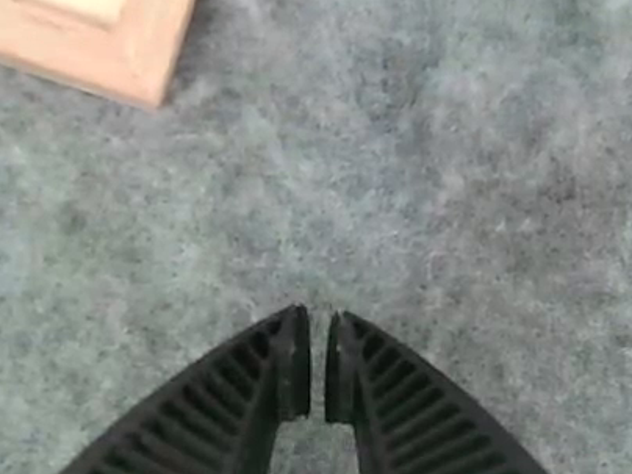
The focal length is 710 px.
Check which of point (x=385, y=147) and point (x=174, y=424) is farther from the camera.
point (x=385, y=147)
the depth at point (x=179, y=191)? (Unit: millimeters)
133 millimeters
How far are point (x=624, y=17) and point (x=520, y=258) from each other? (Unit: millimeters)
57 millimeters
Between point (x=624, y=17) and point (x=177, y=440), which is at greater depth?
point (x=624, y=17)
Estimate how far from the lens point (x=520, y=258) is. (Unit: millimeters)
147 millimeters
